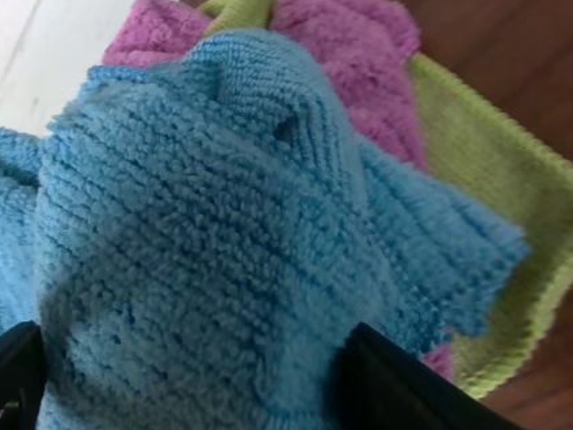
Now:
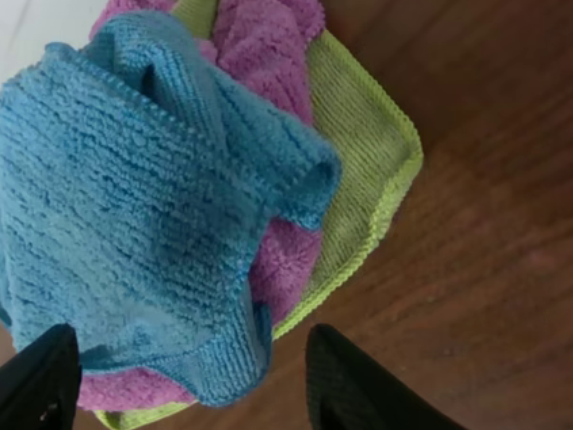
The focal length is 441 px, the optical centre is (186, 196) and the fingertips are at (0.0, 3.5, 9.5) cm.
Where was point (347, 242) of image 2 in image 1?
[481, 341]
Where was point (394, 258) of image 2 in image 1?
[556, 365]
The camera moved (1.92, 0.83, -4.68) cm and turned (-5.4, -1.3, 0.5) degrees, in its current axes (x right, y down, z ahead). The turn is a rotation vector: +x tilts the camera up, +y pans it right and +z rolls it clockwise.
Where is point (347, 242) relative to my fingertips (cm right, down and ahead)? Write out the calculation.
Same point in image 1: (481, 341)
Lens distortion: small
With the camera's turn undone = (481, 341) rotated by (5.4, 1.3, -0.5) degrees = (489, 295)
Shift in x = 489 - 347 = 142 px
Pixels from centre = 489 - 186 = 303 px
Depth = (focal length · move right - pixels from centre · move ahead) / shift = (441 · 1.92 - 303 · (-4.68)) / 142 = (846.72 - (-1418.04)) / 142 = 2264.76 / 142 = 15.9 cm
Right of the camera = (x - centre x) · depth / focal length = (347 - 186) · 15.9 / 441 = 5.8 cm
Down from the camera = (y - centre y) · depth / focal length = (242 - 196) · 15.9 / 441 = 1.7 cm
Offset = (right, down, depth) - fingertips = (5.8, 1.7, 15.9) - (0.0, 3.5, 9.5) = (5.8, -1.8, 6.4) cm
Between the fingers? no
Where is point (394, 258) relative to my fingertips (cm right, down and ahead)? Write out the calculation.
Same point in image 1: (556, 365)
Lens distortion: small
With the camera's turn undone = (556, 365) rotated by (5.4, 1.3, -0.5) degrees = (563, 318)
Shift in x = 563 - 394 = 169 px
Pixels from centre = 563 - 186 = 377 px
Depth = (focal length · move right - pixels from centre · move ahead) / shift = (441 · 1.92 - 377 · (-4.68)) / 169 = (846.72 - (-1764.36)) / 169 = 2611.08 / 169 = 15.5 cm
Right of the camera = (x - centre x) · depth / focal length = (394 - 186) · 15.5 / 441 = 7.3 cm
Down from the camera = (y - centre y) · depth / focal length = (258 - 196) · 15.5 / 441 = 2.2 cm
Offset = (right, down, depth) - fingertips = (7.3, 2.2, 15.5) - (0.0, 3.5, 9.5) = (7.3, -1.3, 6.0) cm
Between the fingers? no
